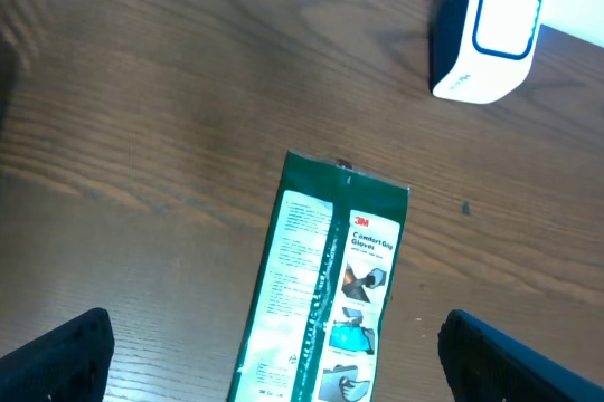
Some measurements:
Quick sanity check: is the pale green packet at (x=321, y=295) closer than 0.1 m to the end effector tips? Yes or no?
No.
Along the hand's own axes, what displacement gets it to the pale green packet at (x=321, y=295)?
Right 0.047 m, down 0.164 m, forward 0.205 m.
